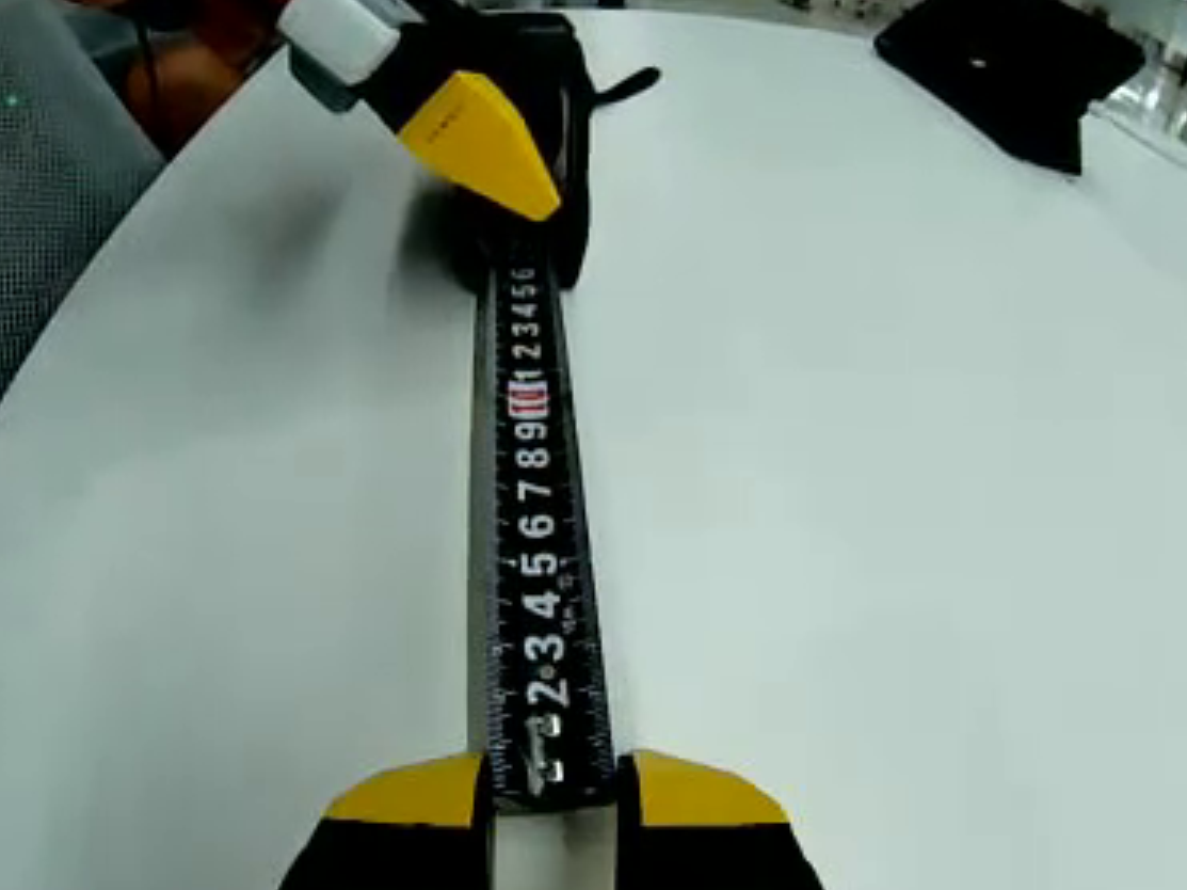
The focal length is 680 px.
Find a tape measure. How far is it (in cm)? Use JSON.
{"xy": [545, 670], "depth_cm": 12.2}
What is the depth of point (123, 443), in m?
0.185
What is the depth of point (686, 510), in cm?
17.6
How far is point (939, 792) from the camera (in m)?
0.123
